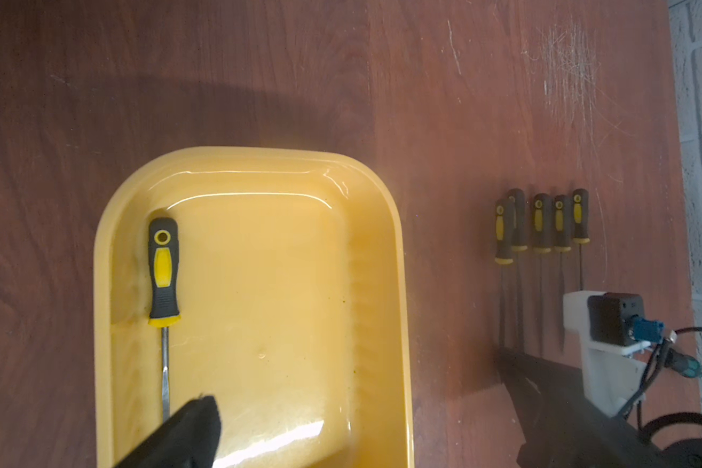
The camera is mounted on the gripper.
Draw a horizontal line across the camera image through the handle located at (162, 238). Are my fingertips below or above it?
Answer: In the camera image, the fingertips are below the handle located at (162, 238).
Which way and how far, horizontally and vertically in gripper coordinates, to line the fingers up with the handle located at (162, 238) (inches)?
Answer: To line the gripper up with the handle located at (162, 238) in its own frame, it should move 5.5 in to the left and 1.2 in down.
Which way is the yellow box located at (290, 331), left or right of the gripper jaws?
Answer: The answer is left.
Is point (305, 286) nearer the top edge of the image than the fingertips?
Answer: Yes.
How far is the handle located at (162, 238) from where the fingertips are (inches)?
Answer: Close to 7.5 in.
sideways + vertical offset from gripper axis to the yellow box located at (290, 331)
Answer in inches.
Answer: Move 2.8 in to the left and 4.4 in down.
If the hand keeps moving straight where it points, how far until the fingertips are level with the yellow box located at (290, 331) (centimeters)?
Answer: Roughly 13.6 cm.
